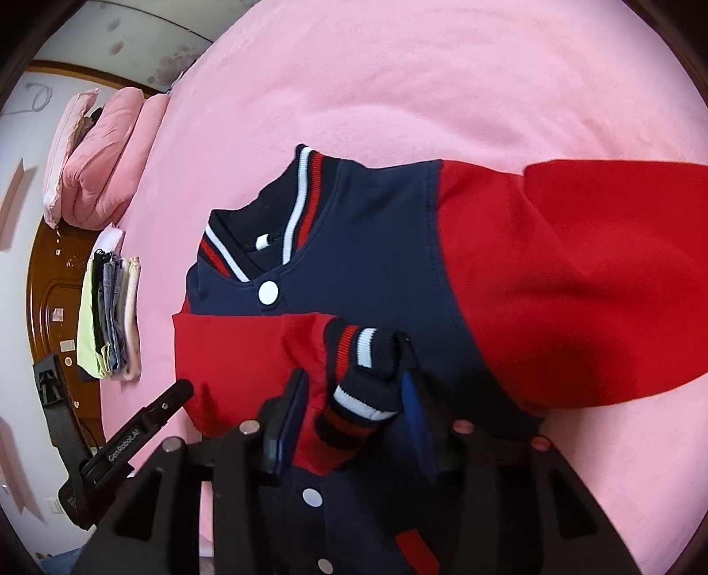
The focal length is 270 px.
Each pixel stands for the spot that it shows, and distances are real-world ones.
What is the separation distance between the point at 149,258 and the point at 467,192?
0.556 m

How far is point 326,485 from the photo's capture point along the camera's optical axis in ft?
0.501

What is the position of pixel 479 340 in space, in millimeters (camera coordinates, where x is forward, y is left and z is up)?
(109, -54, -16)

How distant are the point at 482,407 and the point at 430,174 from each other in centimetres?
12.0

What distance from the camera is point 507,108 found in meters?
0.111

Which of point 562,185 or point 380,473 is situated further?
point 380,473

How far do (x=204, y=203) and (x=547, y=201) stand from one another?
34.7 cm

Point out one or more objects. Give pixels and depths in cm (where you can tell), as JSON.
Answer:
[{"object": "pink bed", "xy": [398, 89], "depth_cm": 15.1}, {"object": "navy varsity jacket", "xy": [376, 252], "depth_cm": 14.2}, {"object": "wooden headboard", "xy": [53, 283]}]

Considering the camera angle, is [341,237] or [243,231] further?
[243,231]

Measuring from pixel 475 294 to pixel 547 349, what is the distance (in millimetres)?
41

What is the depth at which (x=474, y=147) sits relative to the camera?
124mm

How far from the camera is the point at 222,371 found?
0.184m

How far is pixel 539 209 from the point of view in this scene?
0.097 metres

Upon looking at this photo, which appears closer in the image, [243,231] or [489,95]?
[489,95]

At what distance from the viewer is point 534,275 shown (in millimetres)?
95

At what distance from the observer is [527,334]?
0.095 meters

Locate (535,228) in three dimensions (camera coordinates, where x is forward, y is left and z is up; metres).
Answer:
(0.096, -0.078, 0.033)

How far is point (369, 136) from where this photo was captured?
0.161 metres
